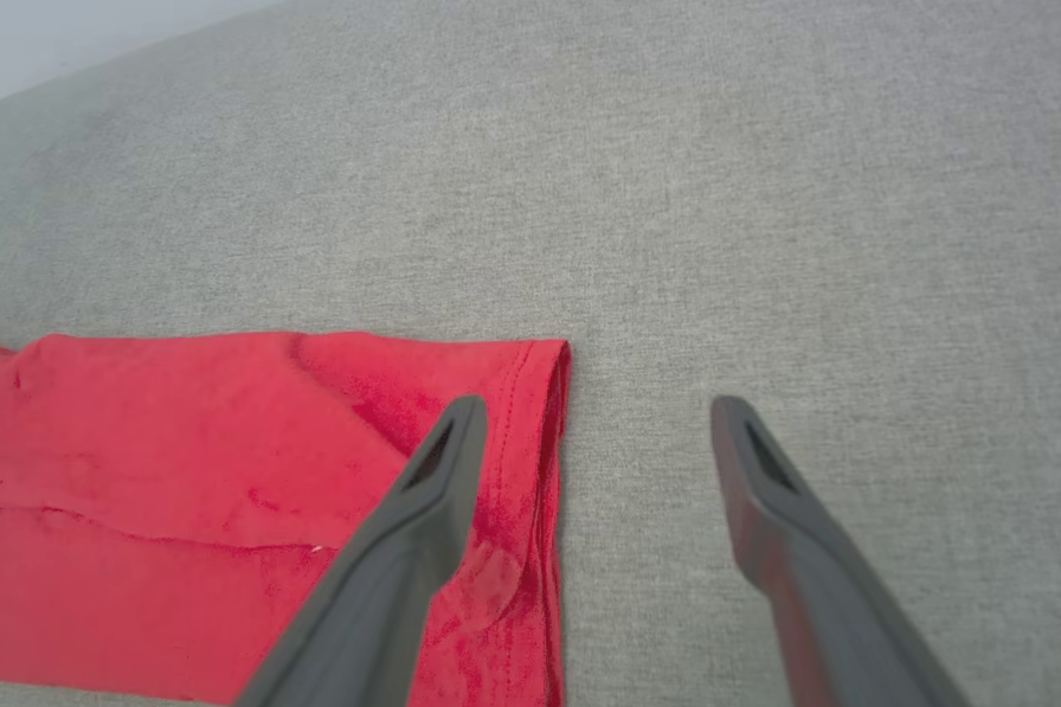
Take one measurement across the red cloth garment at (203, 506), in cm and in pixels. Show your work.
Real size ≈ 14.5 cm
Opposite edges: (196, 699), (211, 336)
Apparent size = sqrt((211 - 196)^2 + (699 - 336)^2) = 363 px
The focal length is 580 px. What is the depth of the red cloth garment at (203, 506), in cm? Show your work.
Distance from the camera = focal length * real size / apparent size = 580 * 14.5 / 363 = 23.2 cm
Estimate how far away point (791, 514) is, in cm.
8.0
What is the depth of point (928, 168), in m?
0.22
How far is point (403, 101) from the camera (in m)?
0.30
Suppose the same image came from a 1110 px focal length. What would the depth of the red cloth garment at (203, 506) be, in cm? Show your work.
Distance from the camera = focal length * real size / apparent size = 1110 * 14.5 / 363 = 44.3 cm
